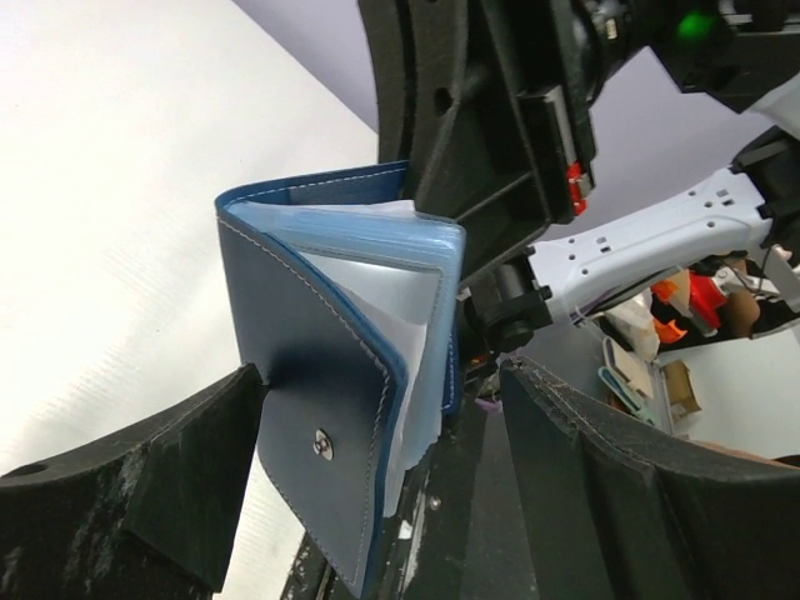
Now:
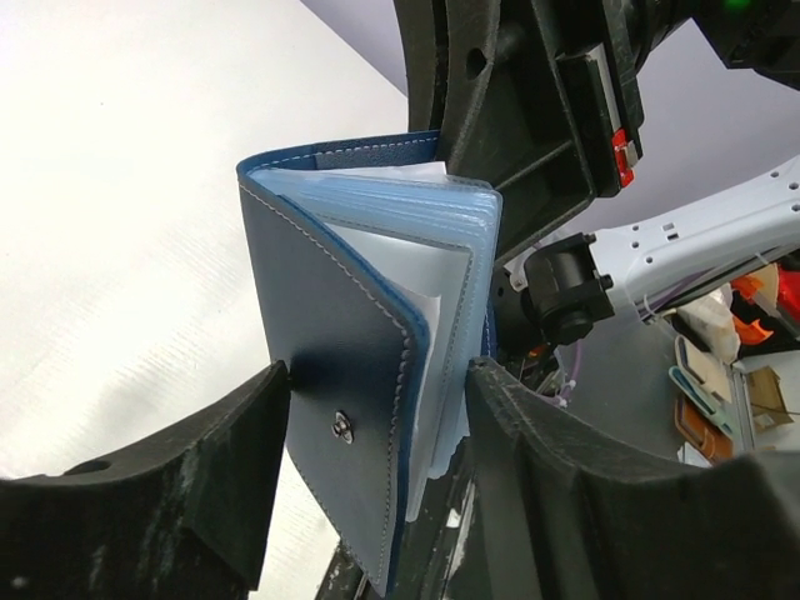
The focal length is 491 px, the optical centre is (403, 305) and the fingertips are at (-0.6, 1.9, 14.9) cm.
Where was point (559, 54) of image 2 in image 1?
[520, 91]
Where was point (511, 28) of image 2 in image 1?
[477, 67]
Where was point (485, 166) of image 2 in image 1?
[450, 195]
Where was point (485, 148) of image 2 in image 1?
[450, 177]
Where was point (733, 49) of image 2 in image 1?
[685, 75]
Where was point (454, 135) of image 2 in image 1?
[421, 169]
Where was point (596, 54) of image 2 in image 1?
[554, 95]
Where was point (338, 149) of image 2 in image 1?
[311, 182]
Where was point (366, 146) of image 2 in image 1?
[338, 179]
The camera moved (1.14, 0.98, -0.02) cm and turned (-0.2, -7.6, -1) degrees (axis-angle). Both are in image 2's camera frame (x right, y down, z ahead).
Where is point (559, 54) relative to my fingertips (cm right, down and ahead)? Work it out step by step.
Same point in image 1: (520, 91)
Lens distortion: small
Corrected for the turn = (520, 91) rotated by (0.2, 7.6, 1) degrees = (596, 83)
Parallax in x = 596 - 559 = 37 px
Pixels from centre = 596 - 403 = 193 px
Depth = (focal length * move right - pixels from centre * move ahead) / parallax = (491 * 1.14 - 193 * (-0.02)) / 37 = (559.74 - (-3.86)) / 37 = 563.6 / 37 = 15.2 cm
Right of the camera = (x - centre x) * depth / focal length = (559 - 403) * 15.2 / 491 = 4.8 cm
Down from the camera = (y - centre y) * depth / focal length = (54 - 305) * 15.2 / 491 = -7.8 cm
Offset = (right, down, depth) - fingertips = (4.8, -7.8, 15.2) - (-0.6, 1.9, 14.9) = (5.4, -9.7, 0.3) cm
Between the fingers? no
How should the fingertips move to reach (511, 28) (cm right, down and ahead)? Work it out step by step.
Same point in image 1: (477, 67)
Lens distortion: small
Corrected for the turn = (477, 67) rotated by (0.2, 7.6, 1) degrees = (550, 60)
Parallax in x = 550 - 511 = 39 px
Pixels from centre = 550 - 403 = 147 px
Depth = (focal length * move right - pixels from centre * move ahead) / parallax = (491 * 1.14 - 147 * (-0.02)) / 39 = (559.74 - (-2.94)) / 39 = 562.68 / 39 = 14.4 cm
Right of the camera = (x - centre x) * depth / focal length = (511 - 403) * 14.4 / 491 = 3.2 cm
Down from the camera = (y - centre y) * depth / focal length = (28 - 305) * 14.4 / 491 = -8.1 cm
Offset = (right, down, depth) - fingertips = (3.2, -8.1, 14.4) - (-0.6, 1.9, 14.9) = (3.8, -10.0, -0.5) cm
Between the fingers? no
